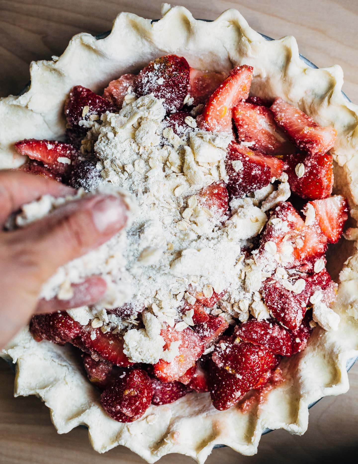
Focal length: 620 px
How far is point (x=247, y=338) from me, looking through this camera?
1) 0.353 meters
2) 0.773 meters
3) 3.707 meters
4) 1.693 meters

1)

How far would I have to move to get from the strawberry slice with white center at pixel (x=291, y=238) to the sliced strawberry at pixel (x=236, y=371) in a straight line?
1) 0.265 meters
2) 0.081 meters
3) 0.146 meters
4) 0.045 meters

2)

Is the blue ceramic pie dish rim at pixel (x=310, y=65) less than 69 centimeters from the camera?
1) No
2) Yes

2)

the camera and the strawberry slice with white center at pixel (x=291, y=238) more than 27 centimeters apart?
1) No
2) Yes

2)

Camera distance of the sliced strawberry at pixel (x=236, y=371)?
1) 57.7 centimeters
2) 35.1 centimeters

2)

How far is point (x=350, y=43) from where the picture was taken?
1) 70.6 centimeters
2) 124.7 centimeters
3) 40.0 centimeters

3)

